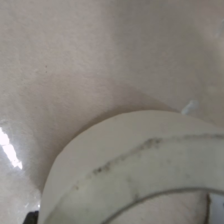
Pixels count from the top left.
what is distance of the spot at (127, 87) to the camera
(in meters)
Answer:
Approximately 0.108 meters.
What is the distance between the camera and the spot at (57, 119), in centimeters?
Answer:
Close to 10.0 centimeters.
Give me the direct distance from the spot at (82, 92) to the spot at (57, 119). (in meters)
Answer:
roughly 0.020 meters
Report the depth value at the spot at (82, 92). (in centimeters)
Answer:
It's 10.2 centimeters away.
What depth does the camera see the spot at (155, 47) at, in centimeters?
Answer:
Its depth is about 10.9 centimeters.
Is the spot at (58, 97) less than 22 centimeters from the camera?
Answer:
yes
